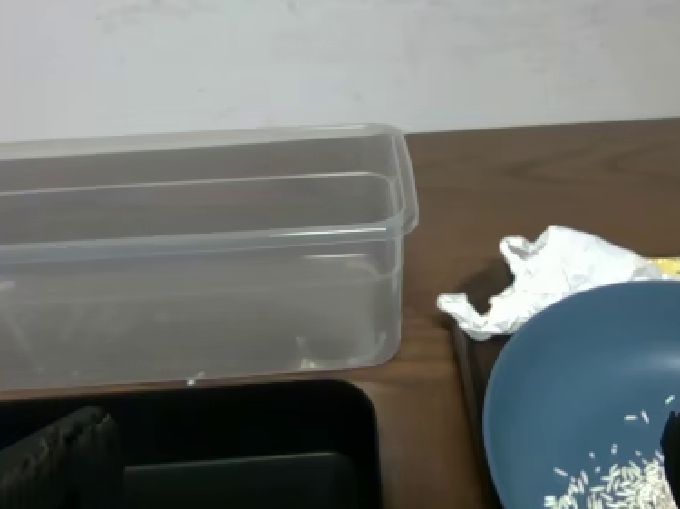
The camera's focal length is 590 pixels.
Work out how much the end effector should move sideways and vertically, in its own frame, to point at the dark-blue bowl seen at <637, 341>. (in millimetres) right 130 millimetres and down 117 millimetres
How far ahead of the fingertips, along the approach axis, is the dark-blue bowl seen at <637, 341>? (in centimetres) 18.3 centimetres
